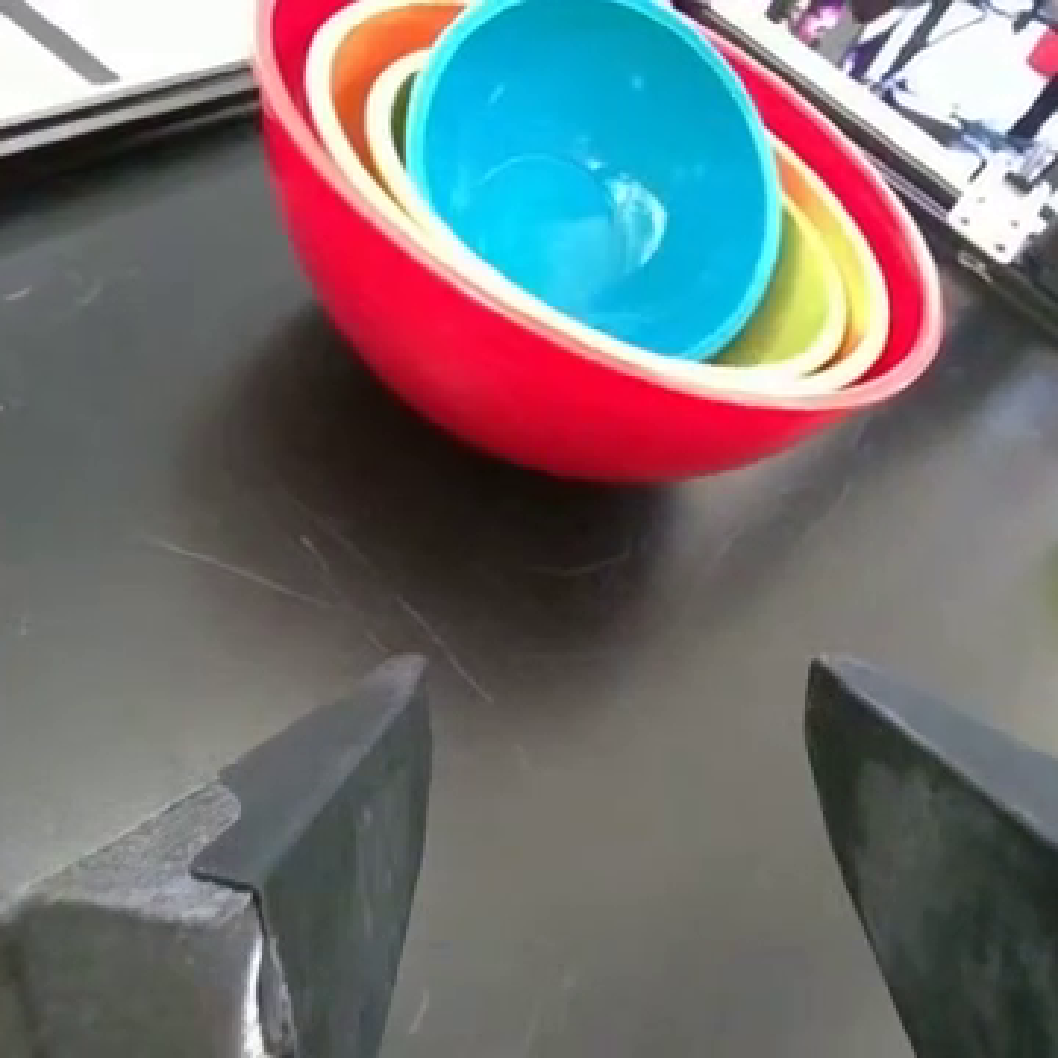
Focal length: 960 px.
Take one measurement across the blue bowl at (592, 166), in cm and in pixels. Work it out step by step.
True span: about 14.1 cm
Opposite edges: (431, 68), (778, 242)
Span in the image = sqrt((778 - 431)^2 + (242 - 68)^2) = 388 px
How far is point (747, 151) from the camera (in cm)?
37.2
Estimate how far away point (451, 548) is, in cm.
33.8
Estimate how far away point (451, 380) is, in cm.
29.5
